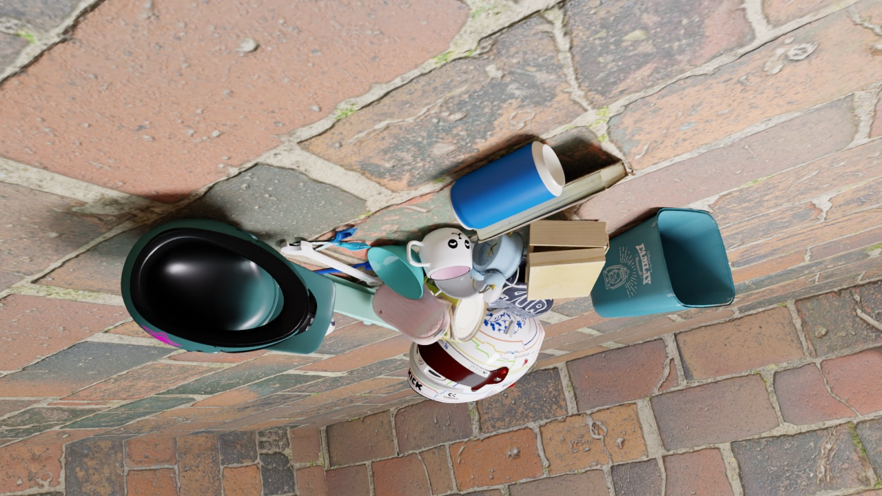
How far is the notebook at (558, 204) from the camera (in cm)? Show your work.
Edges: (479, 240), (624, 167)
Actual span ≈ 24.7 cm
Span in pixels = √((624 - 479)² + (240 - 167)²) = 162 px
Focal length ≈ 630 px
Distance from the camera = focal length × actual span / span in pixels = 630 × 24.7 / 162 = 96.1 cm
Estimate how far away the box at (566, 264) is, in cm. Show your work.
Edges: (526, 259), (605, 259)
Actual span ≈ 14.0 cm
Span in pixels = 605 - 526 = 79 px
Distance from the camera = focal length × actual span / span in pixels = 630 × 14.0 / 79 = 111.6 cm
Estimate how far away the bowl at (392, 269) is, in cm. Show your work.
Edges: (376, 246), (418, 299)
Actual span ≈ 11.6 cm
Span in pixels = √((418 - 376)² + (299 - 246)²) = 68 px
Distance from the camera = focal length × actual span / span in pixels = 630 × 11.6 / 68 = 107.5 cm
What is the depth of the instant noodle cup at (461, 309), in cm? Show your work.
Edges: (427, 279), (471, 338)
Actual span ≈ 14.4 cm
Span in pixels = √((471 - 427)² + (338 - 279)²) = 74 px
Distance from the camera = focal length × actual span / span in pixels = 630 × 14.4 / 74 = 122.6 cm
